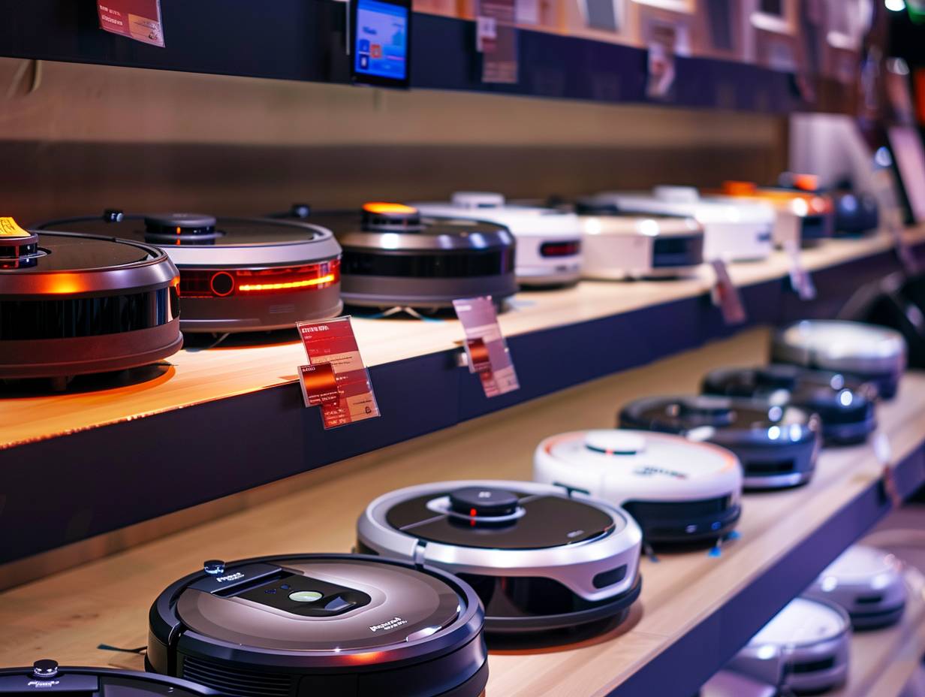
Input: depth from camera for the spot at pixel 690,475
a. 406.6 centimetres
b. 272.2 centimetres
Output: b. 272.2 centimetres
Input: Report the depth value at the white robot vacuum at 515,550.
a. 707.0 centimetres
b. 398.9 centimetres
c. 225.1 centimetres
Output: c. 225.1 centimetres
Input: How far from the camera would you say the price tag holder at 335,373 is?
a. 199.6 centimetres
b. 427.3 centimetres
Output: a. 199.6 centimetres
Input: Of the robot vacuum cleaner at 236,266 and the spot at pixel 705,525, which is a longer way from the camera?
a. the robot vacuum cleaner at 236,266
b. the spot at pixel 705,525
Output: b. the spot at pixel 705,525
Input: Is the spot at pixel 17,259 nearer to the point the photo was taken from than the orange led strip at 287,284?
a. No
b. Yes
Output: b. Yes
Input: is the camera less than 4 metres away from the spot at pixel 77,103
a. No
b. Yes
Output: b. Yes
